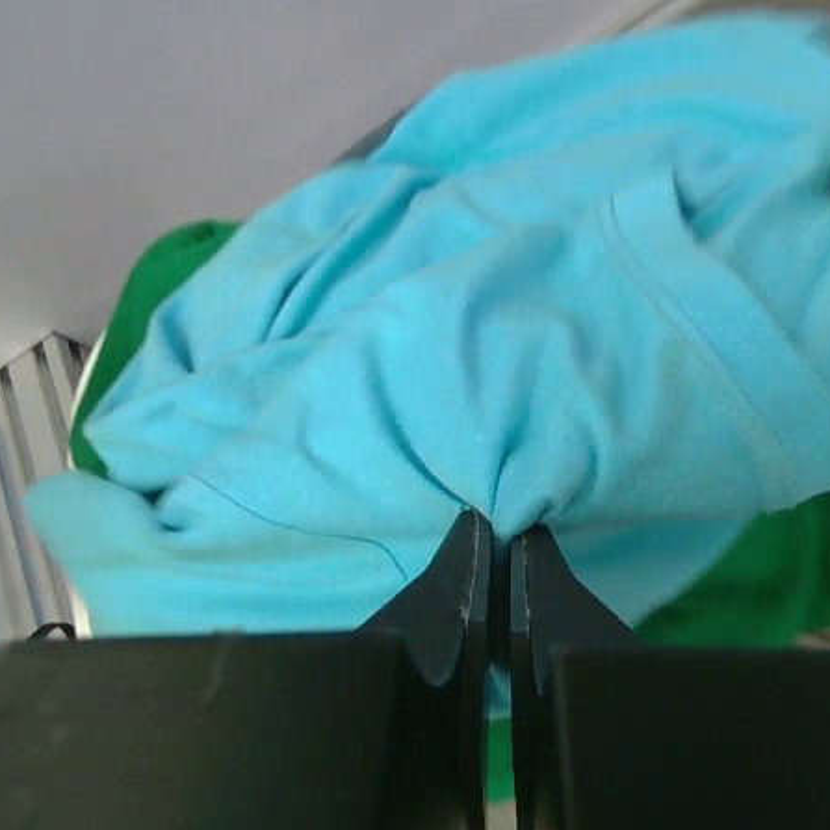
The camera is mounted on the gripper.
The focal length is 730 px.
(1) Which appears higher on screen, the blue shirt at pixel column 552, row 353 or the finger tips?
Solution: In the shot, the blue shirt at pixel column 552, row 353 appears higher than the finger tips.
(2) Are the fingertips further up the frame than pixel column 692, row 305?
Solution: No.
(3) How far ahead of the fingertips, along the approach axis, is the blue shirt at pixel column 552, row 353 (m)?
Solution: 0.03m or so.
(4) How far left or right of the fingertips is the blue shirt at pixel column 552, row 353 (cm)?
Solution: It comes to 1cm to the right.
